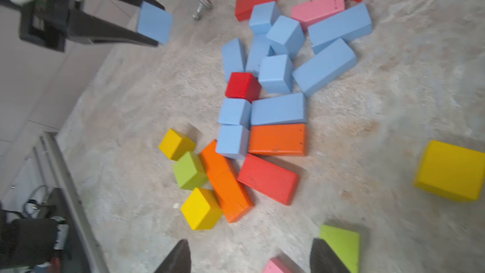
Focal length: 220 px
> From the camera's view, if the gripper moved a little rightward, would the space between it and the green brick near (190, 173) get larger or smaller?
larger
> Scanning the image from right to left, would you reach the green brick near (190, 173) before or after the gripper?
after
